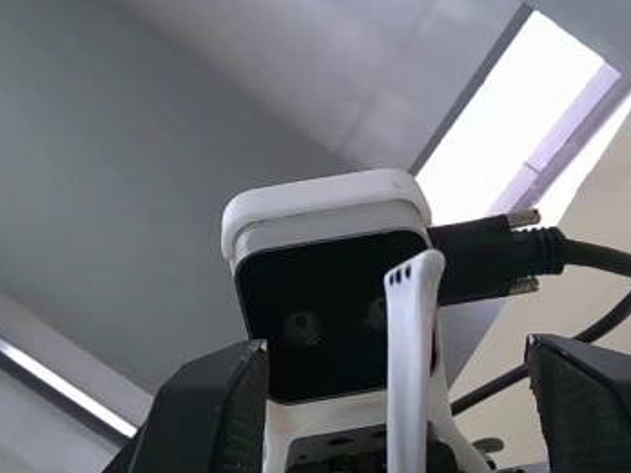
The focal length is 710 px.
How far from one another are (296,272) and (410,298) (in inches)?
1.02

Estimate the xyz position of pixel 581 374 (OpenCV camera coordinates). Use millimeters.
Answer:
(31, 16, 81)

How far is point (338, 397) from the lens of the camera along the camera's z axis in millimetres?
159

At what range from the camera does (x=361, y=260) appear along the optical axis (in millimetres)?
149

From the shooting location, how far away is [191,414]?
71 mm

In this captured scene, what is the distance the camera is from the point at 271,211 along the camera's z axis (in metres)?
0.154

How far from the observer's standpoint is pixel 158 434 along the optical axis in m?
0.069

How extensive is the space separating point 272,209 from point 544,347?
7.3 centimetres

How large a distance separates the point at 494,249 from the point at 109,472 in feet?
0.393

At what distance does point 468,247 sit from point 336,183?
0.036 meters

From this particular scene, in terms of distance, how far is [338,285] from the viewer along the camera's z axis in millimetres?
150

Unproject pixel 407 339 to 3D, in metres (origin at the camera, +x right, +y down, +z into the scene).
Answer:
(0.017, 0.019, 0.133)

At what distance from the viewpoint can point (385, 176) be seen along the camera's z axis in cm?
15.8

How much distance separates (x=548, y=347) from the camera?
0.096m

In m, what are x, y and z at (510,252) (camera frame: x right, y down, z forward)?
(0.046, 0.004, 0.166)

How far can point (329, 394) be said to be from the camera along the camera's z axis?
158mm
